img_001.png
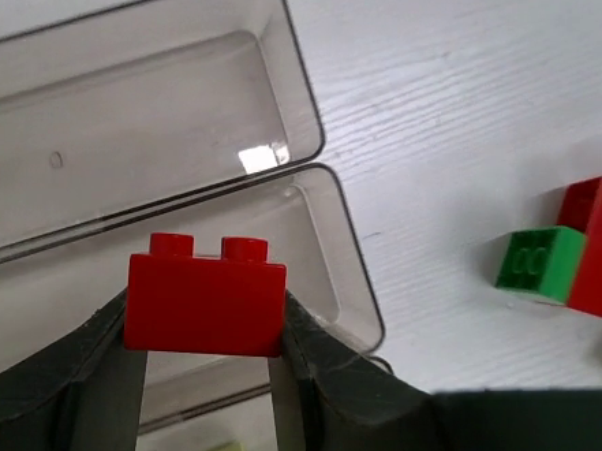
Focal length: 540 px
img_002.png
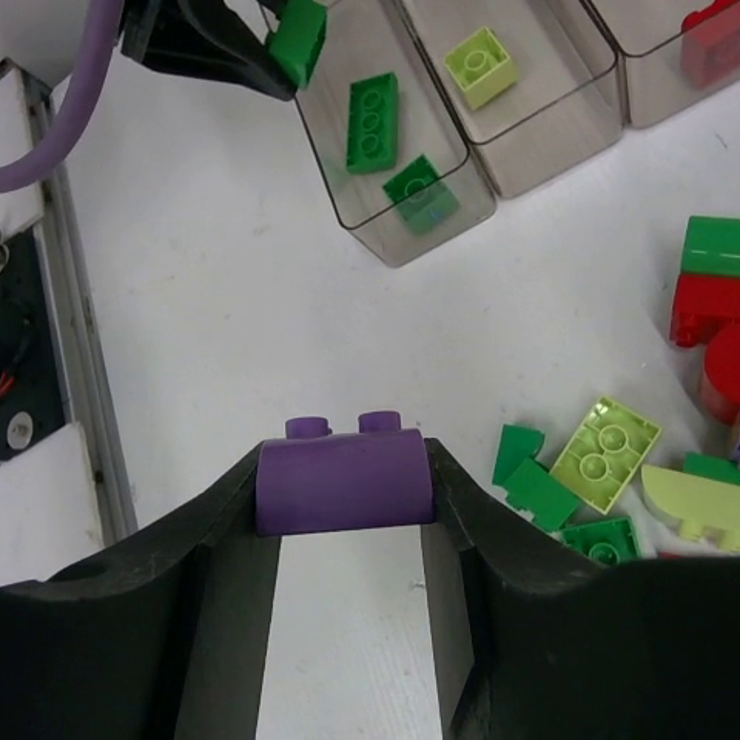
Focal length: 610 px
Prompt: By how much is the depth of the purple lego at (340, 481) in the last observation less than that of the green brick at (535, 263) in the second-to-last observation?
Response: 12.9 cm

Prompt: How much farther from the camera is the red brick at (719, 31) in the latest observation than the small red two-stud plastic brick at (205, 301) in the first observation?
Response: 15.9 cm

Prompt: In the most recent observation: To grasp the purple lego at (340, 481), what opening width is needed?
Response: Approximately 1.9 cm

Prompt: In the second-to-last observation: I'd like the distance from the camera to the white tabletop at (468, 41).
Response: Approximately 27.3 cm

